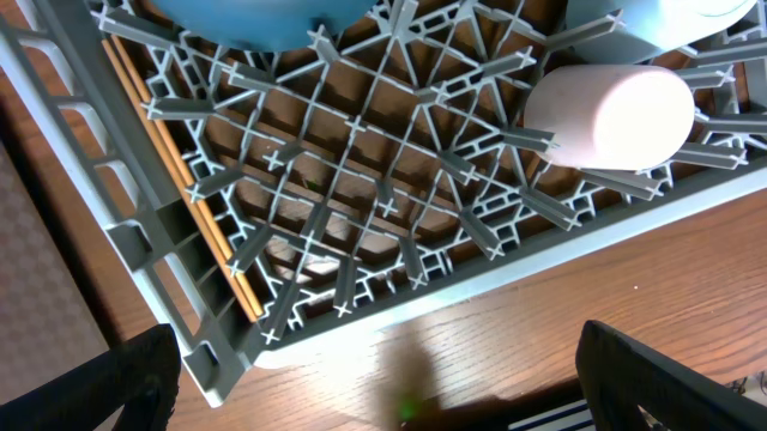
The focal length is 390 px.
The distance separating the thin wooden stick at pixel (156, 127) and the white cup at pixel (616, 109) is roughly 31 cm.
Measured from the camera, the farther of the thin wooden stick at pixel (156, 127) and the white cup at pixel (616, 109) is the thin wooden stick.
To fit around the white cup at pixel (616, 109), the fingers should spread 6 cm.
